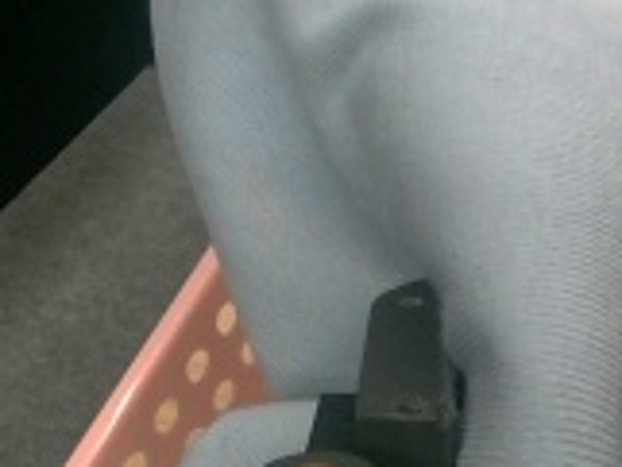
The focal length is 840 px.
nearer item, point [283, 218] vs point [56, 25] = point [283, 218]
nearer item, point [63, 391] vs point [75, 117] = point [63, 391]
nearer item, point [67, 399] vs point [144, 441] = point [144, 441]
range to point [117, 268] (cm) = 118.9
